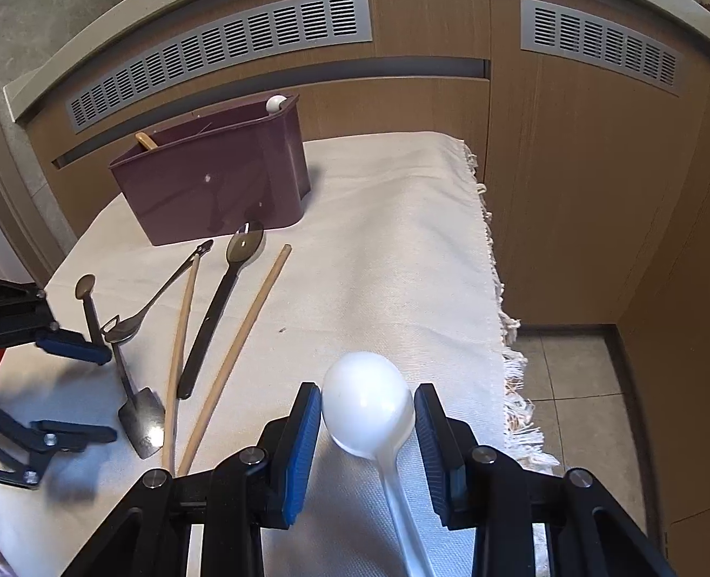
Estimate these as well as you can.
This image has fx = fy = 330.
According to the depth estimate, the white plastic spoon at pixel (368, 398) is 0.123 metres from the camera.
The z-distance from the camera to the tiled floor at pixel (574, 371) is 0.674 metres.
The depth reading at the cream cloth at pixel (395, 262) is 0.230 metres.
